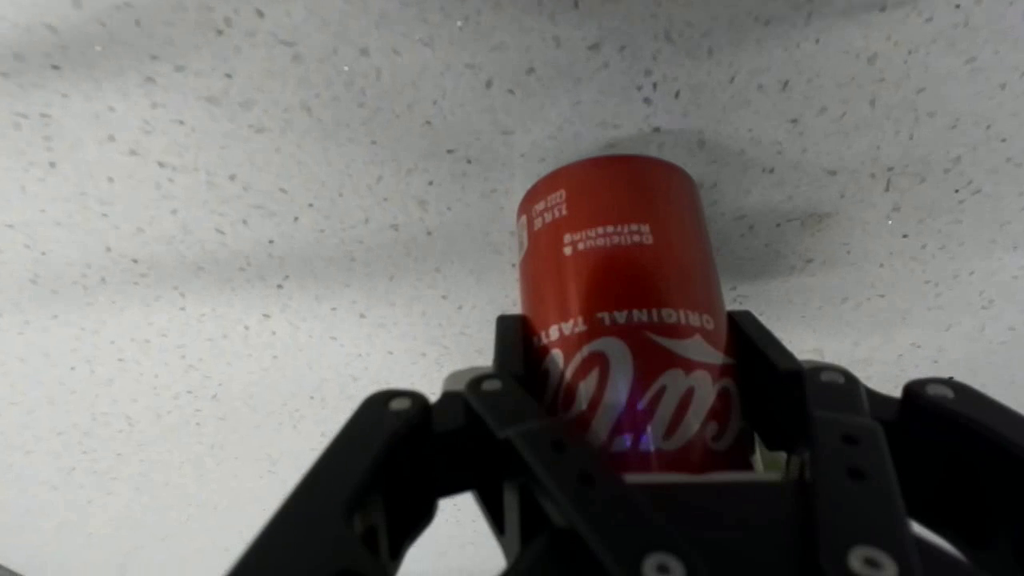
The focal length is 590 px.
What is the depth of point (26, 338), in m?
0.248
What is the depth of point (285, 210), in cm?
19.7
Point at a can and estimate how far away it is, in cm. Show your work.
Location: (616, 248)
Edge pixels: (535, 338), (723, 302)
Apparent size = sqrt((723 - 535)^2 + (338 - 302)^2) = 191 px
Physical size: about 5.0 cm
Distance from the camera = focal length * physical size / apparent size = 590 * 5.0 / 191 = 15.4 cm
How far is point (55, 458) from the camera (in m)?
0.323
